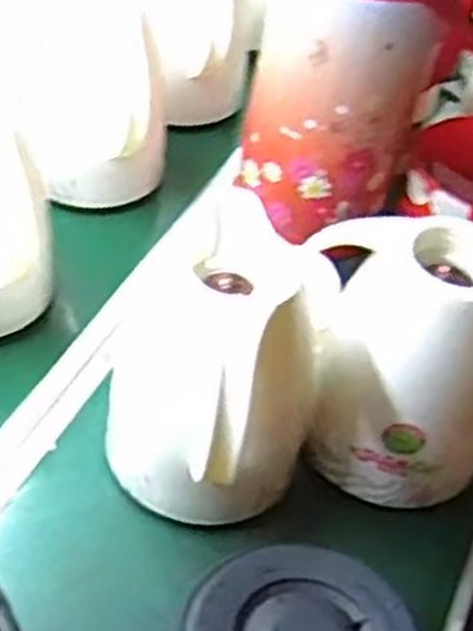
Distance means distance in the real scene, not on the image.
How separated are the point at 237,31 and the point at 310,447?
0.506 meters

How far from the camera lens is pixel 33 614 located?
0.633 m

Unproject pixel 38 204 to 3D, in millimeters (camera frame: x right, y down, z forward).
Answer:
(-157, -88, 744)

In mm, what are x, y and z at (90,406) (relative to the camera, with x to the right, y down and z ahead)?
(-120, 75, 775)

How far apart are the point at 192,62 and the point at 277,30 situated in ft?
0.631

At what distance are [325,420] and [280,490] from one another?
0.062m

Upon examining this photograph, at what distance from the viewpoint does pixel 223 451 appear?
0.596 meters

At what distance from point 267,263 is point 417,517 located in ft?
0.747

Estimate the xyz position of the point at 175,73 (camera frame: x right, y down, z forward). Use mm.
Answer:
(-65, -257, 1015)

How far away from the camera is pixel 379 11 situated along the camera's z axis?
0.790m

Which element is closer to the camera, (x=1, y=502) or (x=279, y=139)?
(x=1, y=502)

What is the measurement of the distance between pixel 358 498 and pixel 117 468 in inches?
7.18

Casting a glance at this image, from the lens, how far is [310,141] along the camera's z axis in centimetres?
87.4

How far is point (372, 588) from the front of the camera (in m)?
0.554

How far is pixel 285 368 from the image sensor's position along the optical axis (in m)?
0.628

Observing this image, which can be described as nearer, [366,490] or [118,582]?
[118,582]

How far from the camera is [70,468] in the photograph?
72.6 centimetres

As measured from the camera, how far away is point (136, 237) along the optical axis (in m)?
1.013

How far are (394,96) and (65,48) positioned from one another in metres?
0.316

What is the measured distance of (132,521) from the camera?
27.04 inches

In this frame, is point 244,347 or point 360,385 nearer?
point 244,347

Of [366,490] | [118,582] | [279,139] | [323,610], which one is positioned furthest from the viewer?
[279,139]

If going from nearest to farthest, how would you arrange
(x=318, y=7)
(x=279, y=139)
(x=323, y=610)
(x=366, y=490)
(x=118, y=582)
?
(x=323, y=610) < (x=118, y=582) < (x=366, y=490) < (x=318, y=7) < (x=279, y=139)
